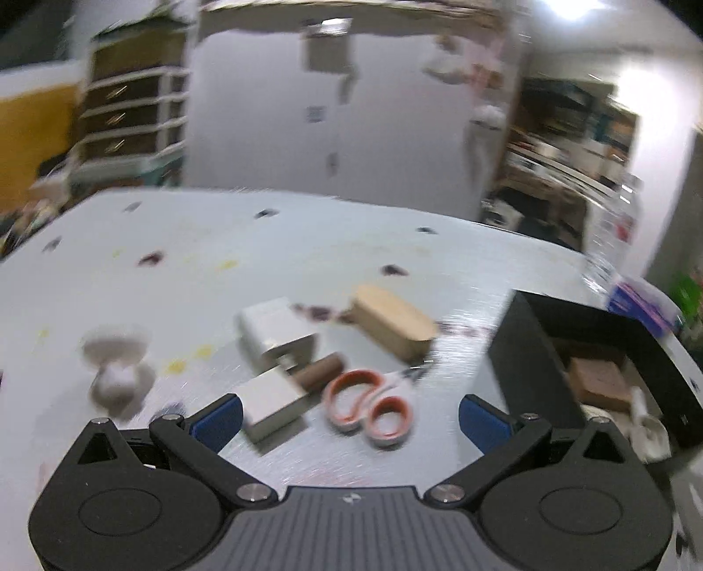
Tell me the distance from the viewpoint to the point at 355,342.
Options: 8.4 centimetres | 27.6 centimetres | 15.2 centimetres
27.6 centimetres
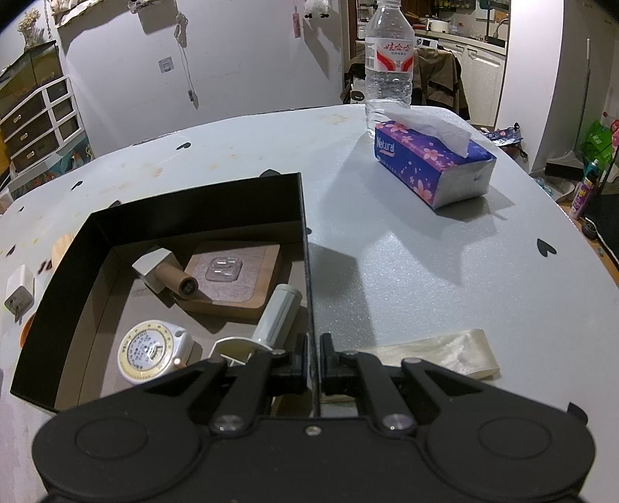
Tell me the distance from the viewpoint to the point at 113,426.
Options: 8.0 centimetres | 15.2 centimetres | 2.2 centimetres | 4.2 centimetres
4.2 centimetres
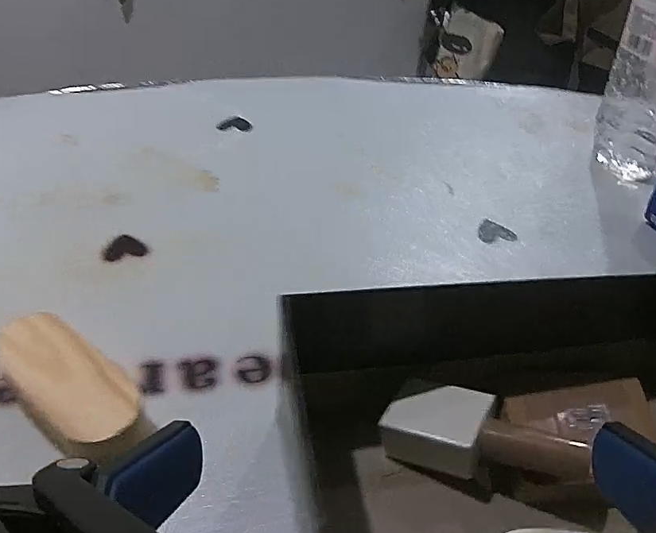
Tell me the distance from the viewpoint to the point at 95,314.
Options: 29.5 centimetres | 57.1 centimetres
29.5 centimetres
